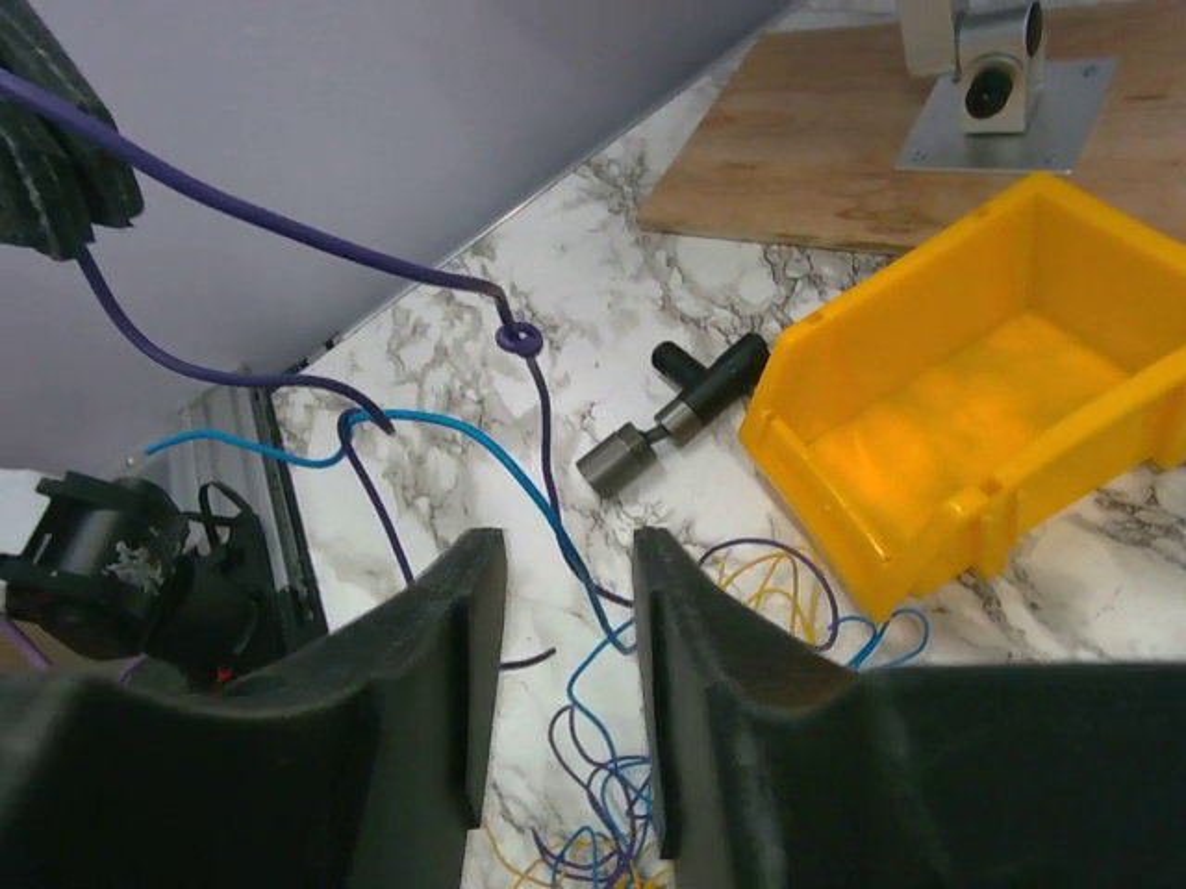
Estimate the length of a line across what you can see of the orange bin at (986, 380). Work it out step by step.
Real size ~ 12.8 cm
Edge pixels: (908, 255), (1064, 505)
Size in the image = sqrt((1064 - 908)**2 + (505 - 255)**2) = 295 px
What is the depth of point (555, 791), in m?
0.34
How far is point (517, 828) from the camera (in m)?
0.34
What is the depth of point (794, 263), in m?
0.47
